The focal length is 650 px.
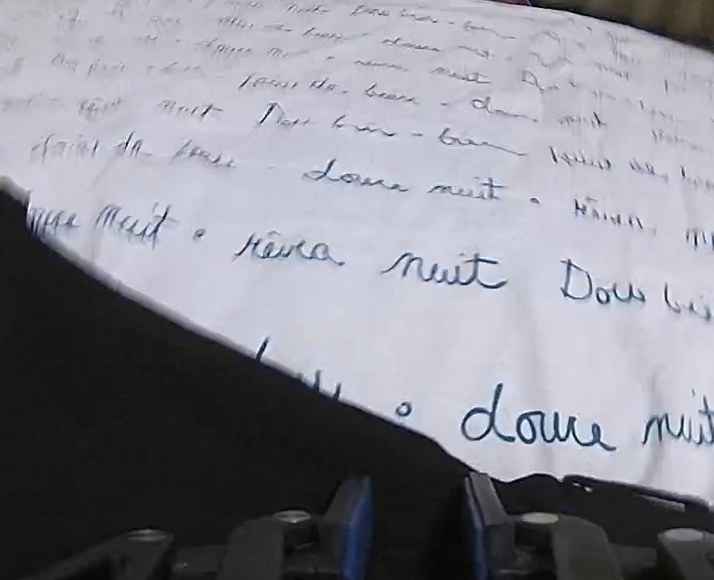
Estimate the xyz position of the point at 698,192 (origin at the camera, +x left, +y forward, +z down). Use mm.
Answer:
(-200, 351, -61)

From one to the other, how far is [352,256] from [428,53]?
11.86 inches

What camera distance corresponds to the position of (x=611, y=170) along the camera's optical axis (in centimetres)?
35.8

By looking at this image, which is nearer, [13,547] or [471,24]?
[13,547]

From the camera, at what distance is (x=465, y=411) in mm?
205

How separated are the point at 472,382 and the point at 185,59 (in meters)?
0.371

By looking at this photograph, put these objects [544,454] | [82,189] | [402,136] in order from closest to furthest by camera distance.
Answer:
[544,454] < [82,189] < [402,136]

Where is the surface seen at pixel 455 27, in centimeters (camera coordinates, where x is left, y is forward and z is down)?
(-8.6, 57.3, -24.3)

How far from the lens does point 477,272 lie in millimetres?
263

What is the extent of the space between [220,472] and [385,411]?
66 millimetres

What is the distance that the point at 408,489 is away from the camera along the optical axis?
14.8 centimetres

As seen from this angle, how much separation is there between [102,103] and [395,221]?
23.2 cm

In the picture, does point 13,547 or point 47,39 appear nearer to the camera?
point 13,547

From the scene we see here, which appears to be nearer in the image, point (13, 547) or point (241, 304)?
point (13, 547)

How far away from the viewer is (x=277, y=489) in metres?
0.151

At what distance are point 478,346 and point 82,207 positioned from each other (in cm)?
19.3

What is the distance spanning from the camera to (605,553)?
0.080 metres

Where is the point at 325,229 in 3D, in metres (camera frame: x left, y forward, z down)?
(0.013, 0.284, -0.026)

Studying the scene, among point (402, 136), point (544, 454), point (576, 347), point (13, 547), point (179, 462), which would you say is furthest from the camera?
point (402, 136)

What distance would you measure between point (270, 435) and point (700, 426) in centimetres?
14.2

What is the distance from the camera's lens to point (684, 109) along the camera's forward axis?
473 millimetres

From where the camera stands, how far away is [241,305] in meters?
0.241

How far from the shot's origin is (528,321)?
0.241 meters
